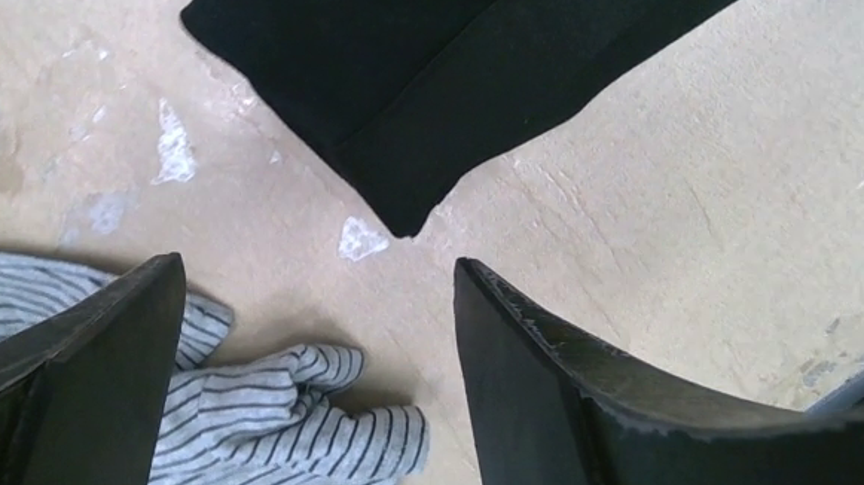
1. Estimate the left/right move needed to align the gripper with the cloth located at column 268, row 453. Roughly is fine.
In the left-right direction, the cloth located at column 268, row 453 is displaced from the claw by 2 centimetres left.
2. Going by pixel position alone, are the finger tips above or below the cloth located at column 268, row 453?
In the image, the finger tips are above the cloth located at column 268, row 453.
